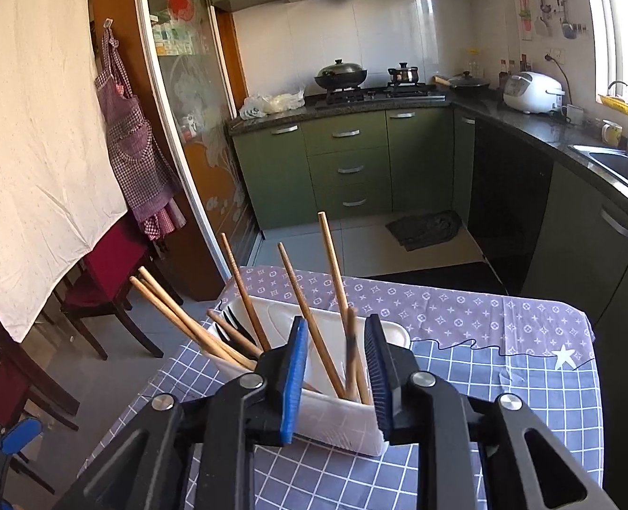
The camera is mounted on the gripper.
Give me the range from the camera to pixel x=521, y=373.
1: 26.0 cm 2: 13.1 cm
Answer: 1: 26.0 cm
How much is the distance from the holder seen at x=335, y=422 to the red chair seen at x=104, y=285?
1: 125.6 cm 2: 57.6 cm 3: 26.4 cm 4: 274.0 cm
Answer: 1: 125.6 cm
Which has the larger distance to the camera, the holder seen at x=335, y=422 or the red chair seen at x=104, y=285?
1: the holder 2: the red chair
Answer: 2: the red chair
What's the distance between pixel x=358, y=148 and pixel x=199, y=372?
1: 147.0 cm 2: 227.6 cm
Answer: 1: 147.0 cm
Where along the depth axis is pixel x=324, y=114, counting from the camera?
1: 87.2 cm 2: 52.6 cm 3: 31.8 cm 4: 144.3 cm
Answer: 4: 144.3 cm
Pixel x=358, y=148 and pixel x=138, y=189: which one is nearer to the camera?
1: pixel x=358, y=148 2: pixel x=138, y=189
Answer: 2: pixel x=138, y=189
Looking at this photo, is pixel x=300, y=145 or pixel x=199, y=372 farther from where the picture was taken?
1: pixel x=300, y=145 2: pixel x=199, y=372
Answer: 1: pixel x=300, y=145
